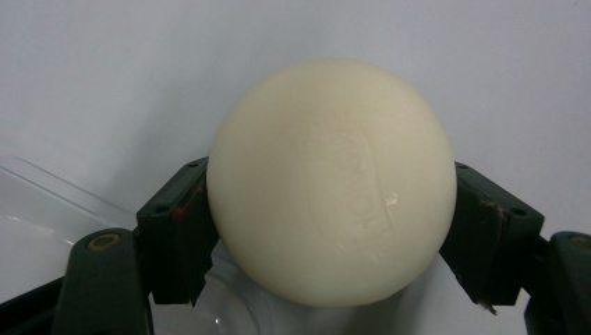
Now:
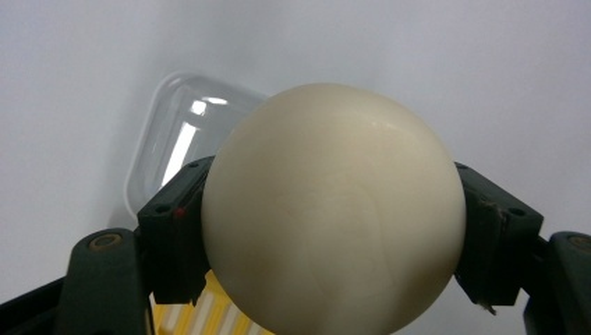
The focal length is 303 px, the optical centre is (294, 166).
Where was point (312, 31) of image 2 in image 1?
[191, 109]
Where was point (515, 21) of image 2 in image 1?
[482, 111]
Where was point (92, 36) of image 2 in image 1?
out of view
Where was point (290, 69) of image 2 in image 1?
[152, 161]
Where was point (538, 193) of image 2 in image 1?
out of view
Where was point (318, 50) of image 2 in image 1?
[196, 137]
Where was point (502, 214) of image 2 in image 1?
on the gripper
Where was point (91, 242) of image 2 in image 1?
on the gripper
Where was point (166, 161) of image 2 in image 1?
out of view
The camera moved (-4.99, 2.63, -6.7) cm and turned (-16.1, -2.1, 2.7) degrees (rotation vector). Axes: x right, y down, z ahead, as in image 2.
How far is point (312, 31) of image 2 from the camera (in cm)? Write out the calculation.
Same point in image 1: (191, 109)
Lens distortion: small
Without the rotation = (191, 109) rotated by (16.1, 2.1, -2.7) degrees = (189, 20)
Shift in x = 189 - 312 = -123 px
Pixels from centre = 189 - 294 = -105 px
Depth = (focal length * move right - pixels from centre * move ahead) / shift = (303 * (-4.99) - (-105) * (-6.7)) / (-123) = (-1511.97 - 703.5) / (-123) = -2215.47 / (-123) = 18.0 cm
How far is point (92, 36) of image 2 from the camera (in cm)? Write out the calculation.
Same point in image 1: out of view, so can't triangulate
Depth by eye ≈ 18.8 cm
